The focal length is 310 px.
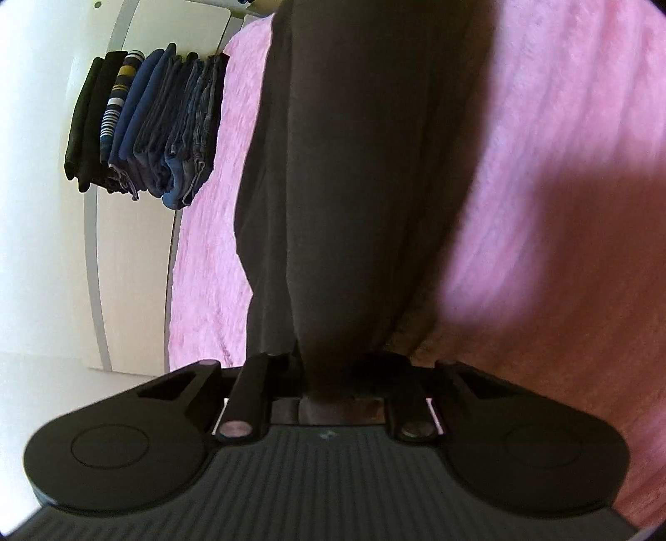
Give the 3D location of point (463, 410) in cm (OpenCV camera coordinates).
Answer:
(3.3, 3.5, 6.7)

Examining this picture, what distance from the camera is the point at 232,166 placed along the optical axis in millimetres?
445

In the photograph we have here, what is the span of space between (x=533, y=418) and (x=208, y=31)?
101.7 cm

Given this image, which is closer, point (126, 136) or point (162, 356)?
point (126, 136)

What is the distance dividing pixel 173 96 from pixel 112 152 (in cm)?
18.0

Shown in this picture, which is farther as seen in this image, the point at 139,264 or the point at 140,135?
the point at 139,264

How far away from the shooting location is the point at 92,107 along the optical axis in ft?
1.474

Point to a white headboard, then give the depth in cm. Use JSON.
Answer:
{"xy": [124, 271], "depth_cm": 98.4}

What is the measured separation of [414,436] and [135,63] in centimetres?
82.7

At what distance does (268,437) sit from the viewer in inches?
2.34

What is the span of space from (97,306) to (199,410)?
131.6cm

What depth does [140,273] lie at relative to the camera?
1.021 metres

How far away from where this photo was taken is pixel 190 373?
0.085m

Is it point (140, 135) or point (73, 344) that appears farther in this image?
point (73, 344)

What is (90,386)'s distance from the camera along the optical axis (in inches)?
39.85

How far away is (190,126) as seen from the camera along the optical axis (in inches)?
21.43

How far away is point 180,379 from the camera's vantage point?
0.268 ft

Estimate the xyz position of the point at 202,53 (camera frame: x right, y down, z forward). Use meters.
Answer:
(-0.370, -0.633, 0.681)
